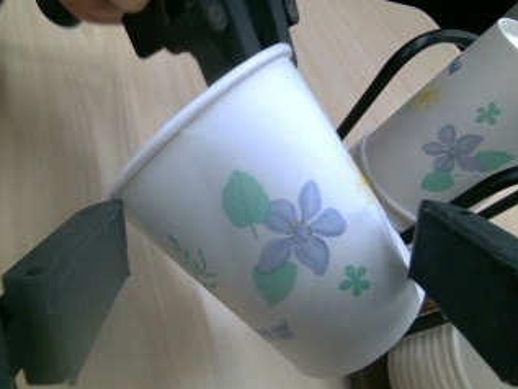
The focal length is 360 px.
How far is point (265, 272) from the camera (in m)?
0.10
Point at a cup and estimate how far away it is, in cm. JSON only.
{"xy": [242, 188], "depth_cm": 9.1}
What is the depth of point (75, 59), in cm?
26.0
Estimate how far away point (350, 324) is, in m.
0.10
